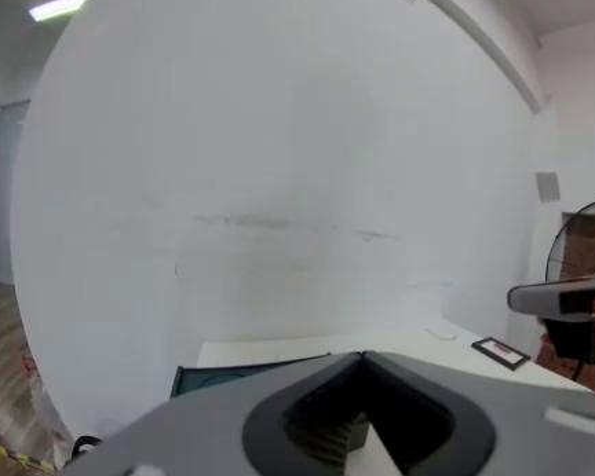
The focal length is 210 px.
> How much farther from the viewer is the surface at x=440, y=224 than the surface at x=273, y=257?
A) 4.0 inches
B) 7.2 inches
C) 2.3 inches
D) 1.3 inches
A
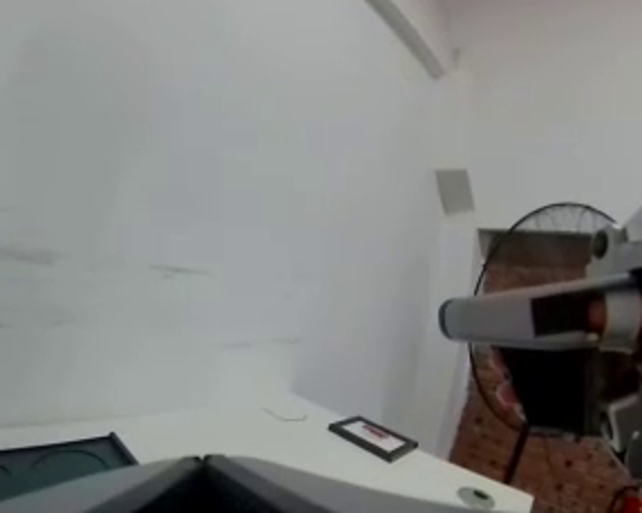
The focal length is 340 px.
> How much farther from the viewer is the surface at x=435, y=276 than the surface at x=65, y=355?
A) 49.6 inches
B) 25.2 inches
A
